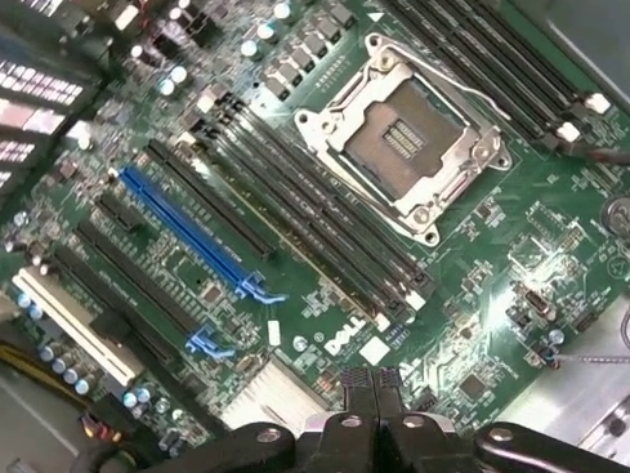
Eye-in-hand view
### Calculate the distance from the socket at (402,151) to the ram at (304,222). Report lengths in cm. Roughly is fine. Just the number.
7

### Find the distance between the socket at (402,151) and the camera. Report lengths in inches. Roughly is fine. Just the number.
11

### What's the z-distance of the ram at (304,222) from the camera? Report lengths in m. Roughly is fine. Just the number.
0.28

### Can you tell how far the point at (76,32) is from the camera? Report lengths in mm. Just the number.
264

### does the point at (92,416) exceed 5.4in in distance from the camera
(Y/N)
Y

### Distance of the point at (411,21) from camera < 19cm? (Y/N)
N

